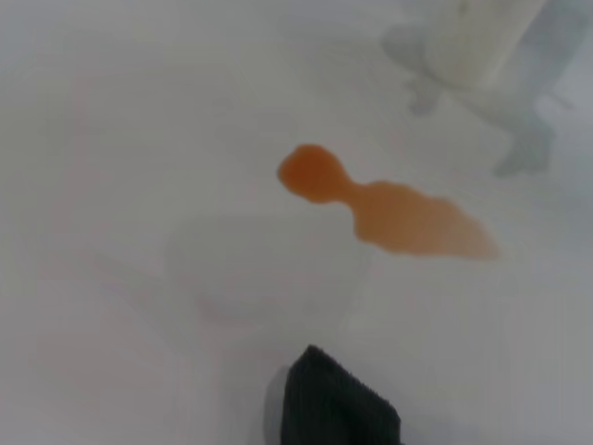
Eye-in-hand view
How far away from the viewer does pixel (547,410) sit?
Pixel (547,410) sits about 27.5 centimetres away.
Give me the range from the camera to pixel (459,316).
The depth is 30.0 centimetres.
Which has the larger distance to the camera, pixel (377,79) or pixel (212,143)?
Pixel (377,79).
